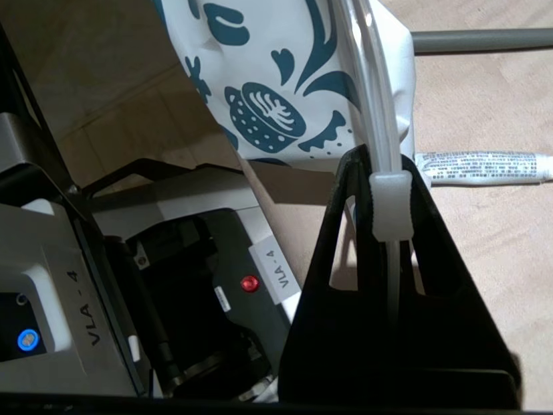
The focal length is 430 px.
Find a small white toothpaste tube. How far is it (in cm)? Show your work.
Location: (468, 168)
Edges: (496, 151), (496, 185)
Span in pixels = 185 - 151 = 34 px
Actual span ≈ 1.5 cm
Depth = focal length × actual span / span in pixels = 430 × 1.5 / 34 = 19.0 cm
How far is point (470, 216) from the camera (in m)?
0.19
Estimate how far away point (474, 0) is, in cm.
21.7
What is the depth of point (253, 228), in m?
0.74
